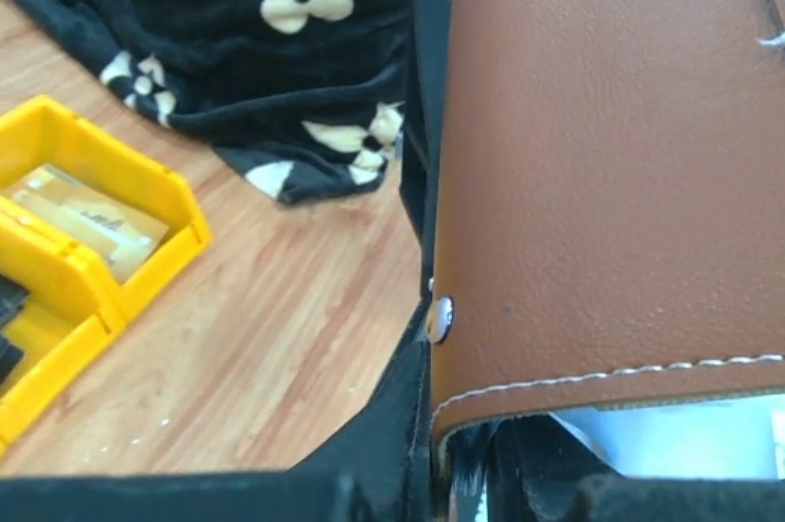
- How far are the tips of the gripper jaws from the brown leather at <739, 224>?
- 7.5 cm
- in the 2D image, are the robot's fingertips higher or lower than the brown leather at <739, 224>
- lower
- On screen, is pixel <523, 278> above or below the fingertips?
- above
